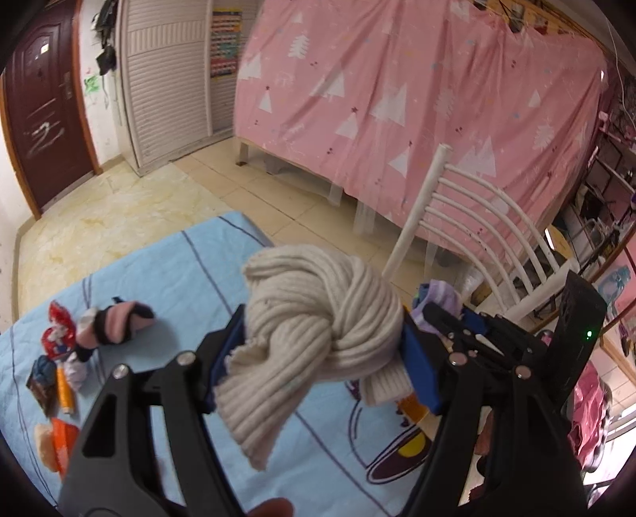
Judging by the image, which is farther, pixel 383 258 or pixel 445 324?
pixel 383 258

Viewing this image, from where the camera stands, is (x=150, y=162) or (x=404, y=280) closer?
(x=404, y=280)

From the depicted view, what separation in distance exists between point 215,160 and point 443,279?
1.916m

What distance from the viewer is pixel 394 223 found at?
125.6 cm

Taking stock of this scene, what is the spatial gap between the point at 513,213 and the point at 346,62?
1117 mm

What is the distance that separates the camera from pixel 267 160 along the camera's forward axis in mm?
1761

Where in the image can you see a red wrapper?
[60, 334]

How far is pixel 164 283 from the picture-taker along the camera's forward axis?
0.235 m

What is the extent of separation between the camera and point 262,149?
1.564m

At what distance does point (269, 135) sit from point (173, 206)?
78.9cm

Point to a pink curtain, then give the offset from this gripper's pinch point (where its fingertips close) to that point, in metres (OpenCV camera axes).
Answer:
[417, 100], offset (0.450, -0.739, 0.790)

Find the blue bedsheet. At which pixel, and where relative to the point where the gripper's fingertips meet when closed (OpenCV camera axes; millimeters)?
(167, 278), offset (-176, -3, 109)

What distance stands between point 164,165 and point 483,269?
88.61 inches

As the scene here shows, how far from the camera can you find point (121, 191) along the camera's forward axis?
142.4 cm

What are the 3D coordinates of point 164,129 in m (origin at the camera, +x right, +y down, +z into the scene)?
(-1.288, -1.001, 1.518)

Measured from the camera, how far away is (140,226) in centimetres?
124.4

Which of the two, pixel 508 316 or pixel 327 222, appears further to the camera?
pixel 327 222

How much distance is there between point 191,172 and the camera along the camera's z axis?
1670 mm

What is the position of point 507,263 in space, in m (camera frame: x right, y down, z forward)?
(0.898, 0.057, 0.931)

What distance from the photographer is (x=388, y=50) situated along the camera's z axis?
34.13 inches
